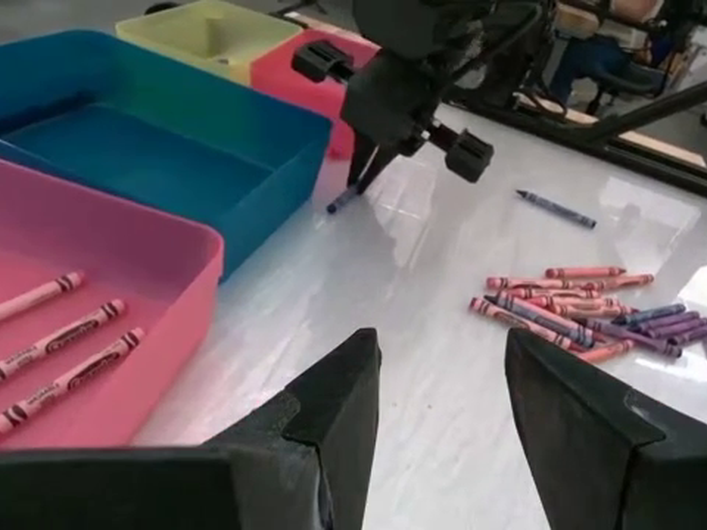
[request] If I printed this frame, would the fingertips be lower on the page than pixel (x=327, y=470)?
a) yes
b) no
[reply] b
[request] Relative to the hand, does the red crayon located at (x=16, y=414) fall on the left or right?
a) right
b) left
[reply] b
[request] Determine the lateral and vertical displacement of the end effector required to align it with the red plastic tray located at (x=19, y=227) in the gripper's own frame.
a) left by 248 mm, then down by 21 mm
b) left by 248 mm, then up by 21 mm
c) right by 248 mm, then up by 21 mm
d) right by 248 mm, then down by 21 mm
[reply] a
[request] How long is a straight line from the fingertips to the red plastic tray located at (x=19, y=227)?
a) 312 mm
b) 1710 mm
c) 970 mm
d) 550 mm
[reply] a
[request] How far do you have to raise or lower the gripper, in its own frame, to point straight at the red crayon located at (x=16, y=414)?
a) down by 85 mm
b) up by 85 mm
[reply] a
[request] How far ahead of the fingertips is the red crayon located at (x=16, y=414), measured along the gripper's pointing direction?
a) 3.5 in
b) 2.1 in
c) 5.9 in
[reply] a
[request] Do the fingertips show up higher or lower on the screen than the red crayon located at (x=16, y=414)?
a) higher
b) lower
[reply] a
